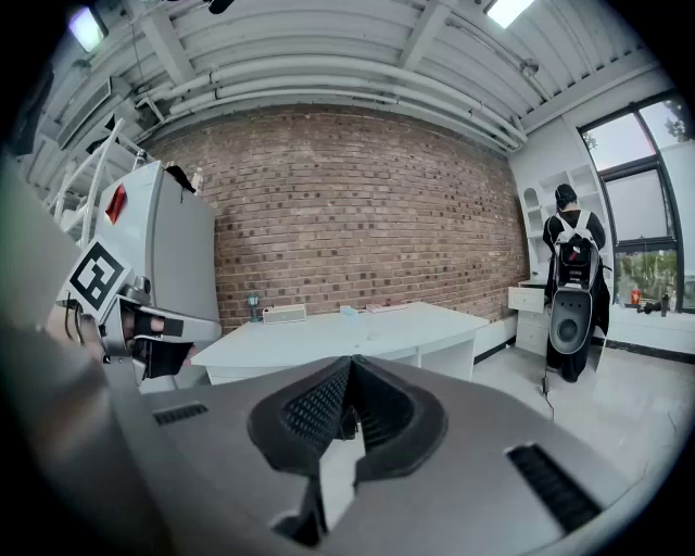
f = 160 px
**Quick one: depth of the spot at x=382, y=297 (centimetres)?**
115.4 centimetres

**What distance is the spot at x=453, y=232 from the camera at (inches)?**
50.3 inches

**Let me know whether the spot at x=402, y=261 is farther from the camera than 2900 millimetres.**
no

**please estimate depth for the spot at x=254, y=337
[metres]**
0.667 metres

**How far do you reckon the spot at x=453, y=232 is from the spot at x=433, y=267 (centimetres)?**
38.8 centimetres

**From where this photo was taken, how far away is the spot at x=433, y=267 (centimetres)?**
123.7 centimetres

